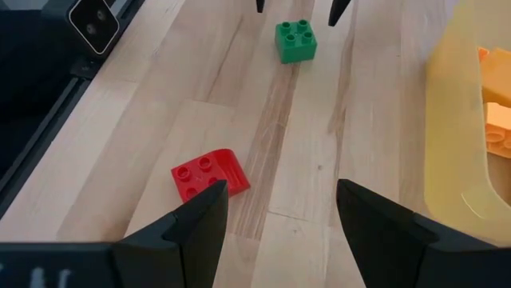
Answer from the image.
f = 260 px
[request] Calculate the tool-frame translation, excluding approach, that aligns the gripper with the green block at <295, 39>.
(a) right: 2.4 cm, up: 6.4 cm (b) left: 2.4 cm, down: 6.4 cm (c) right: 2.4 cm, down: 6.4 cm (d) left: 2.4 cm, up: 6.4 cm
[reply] (a)
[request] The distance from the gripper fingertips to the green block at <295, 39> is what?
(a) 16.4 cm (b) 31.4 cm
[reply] (a)
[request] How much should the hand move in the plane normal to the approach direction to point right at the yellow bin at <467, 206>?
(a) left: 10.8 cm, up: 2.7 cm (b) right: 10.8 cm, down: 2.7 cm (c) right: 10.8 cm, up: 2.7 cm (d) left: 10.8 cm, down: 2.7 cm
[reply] (b)
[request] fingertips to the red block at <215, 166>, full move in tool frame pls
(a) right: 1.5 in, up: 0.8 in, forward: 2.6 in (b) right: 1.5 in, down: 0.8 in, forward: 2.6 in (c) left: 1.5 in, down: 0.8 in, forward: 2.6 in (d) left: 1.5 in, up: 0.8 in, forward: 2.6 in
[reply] (c)
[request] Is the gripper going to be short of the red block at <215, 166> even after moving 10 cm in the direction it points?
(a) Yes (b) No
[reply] (b)
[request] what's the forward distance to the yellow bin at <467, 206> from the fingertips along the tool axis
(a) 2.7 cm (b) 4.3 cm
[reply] (a)
